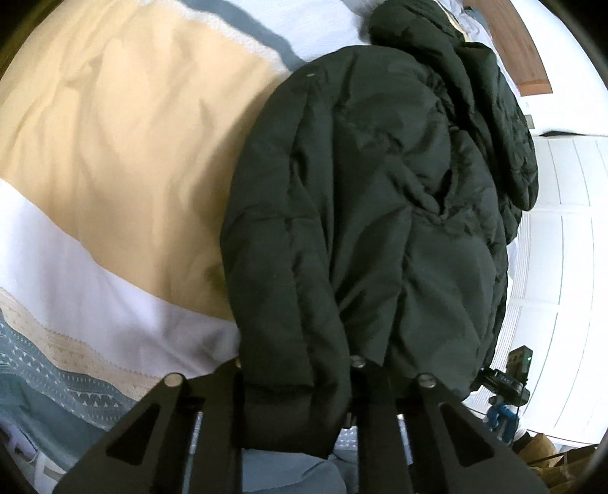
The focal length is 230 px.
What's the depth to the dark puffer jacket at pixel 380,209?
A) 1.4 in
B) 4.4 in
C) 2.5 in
B
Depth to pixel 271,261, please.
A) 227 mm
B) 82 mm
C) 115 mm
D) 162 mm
B
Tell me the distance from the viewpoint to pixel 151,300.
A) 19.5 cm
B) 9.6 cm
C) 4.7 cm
B
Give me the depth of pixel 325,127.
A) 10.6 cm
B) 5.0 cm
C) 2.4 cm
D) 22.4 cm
A
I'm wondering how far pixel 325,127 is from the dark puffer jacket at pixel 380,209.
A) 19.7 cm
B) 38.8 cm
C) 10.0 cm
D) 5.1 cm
D
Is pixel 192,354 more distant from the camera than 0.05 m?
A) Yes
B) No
A
